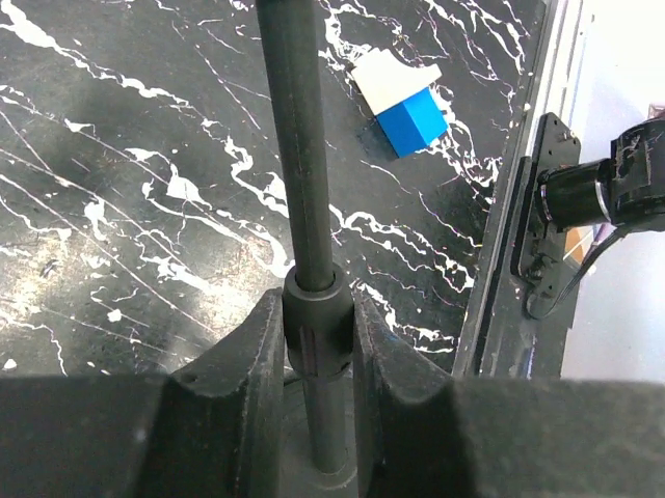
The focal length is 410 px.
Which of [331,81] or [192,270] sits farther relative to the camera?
[331,81]

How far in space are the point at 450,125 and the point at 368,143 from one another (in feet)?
0.332

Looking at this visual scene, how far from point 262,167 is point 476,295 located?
225mm

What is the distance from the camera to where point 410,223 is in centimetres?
33.2

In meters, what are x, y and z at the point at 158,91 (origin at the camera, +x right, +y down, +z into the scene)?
(-0.098, -0.095, 0.238)

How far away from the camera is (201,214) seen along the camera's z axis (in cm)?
24.4

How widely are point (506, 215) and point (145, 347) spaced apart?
1.124 feet

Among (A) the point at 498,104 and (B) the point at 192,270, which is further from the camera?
(A) the point at 498,104

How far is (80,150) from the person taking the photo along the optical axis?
214mm

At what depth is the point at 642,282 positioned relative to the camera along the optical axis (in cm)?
54.1

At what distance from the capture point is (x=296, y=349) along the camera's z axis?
13.1 cm

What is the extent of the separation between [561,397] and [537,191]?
1.438ft

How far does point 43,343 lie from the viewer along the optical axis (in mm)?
198

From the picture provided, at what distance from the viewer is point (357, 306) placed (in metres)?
0.124

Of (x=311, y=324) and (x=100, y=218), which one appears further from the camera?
(x=100, y=218)

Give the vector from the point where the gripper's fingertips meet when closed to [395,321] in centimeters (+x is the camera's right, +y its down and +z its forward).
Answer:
(5.6, 3.5, 16.5)

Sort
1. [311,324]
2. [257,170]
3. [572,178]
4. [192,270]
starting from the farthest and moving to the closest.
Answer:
[572,178]
[257,170]
[192,270]
[311,324]

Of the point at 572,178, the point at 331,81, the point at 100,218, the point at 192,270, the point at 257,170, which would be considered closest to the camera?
the point at 100,218

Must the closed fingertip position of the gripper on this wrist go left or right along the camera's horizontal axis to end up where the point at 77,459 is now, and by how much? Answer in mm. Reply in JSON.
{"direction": "left", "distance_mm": 16}

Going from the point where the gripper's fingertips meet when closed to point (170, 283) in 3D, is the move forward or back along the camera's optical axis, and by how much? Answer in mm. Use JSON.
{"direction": "forward", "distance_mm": 82}

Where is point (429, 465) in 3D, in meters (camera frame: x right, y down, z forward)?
(0.013, 0.027, 0.051)

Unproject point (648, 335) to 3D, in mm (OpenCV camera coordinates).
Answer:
(433, 112, 538)

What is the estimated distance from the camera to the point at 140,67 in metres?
0.234

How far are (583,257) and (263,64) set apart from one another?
16.18 inches

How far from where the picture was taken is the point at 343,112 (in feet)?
1.009

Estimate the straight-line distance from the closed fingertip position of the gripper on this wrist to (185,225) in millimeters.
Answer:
125

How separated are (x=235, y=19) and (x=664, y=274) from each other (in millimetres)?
658
